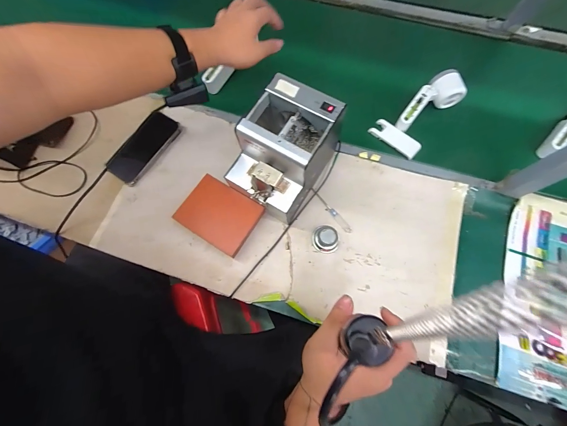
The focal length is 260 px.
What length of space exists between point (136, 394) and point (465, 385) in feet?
4.15

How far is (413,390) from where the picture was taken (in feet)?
3.79

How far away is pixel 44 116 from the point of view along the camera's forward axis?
1.017 ft

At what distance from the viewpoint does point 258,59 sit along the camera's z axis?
45.8 cm

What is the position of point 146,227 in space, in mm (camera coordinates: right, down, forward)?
(-266, 28, 513)

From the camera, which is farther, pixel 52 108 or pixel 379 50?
pixel 379 50

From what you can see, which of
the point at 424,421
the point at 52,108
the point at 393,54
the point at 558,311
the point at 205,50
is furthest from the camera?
the point at 424,421

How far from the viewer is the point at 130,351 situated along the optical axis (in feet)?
1.63

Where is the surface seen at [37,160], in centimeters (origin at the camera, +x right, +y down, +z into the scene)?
(-53.1, -11.4, 57.1)

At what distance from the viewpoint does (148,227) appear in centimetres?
51.3

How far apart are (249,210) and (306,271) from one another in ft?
0.48

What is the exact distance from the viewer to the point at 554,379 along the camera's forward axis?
0.41 meters

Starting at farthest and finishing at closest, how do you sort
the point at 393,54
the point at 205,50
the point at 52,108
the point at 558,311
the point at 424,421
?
the point at 424,421, the point at 393,54, the point at 558,311, the point at 205,50, the point at 52,108

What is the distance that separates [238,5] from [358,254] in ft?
1.58

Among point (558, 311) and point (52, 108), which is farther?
point (558, 311)

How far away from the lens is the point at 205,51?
0.40 m

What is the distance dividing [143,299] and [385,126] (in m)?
0.62

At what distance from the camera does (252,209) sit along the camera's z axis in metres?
0.46

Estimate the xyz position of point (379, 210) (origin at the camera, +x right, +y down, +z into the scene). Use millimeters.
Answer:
(182, -4, 501)

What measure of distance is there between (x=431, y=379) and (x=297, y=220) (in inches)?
45.29

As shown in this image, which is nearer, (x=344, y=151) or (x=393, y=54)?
(x=344, y=151)

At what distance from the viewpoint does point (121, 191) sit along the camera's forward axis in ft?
1.73

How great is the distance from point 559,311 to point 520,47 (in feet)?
2.06
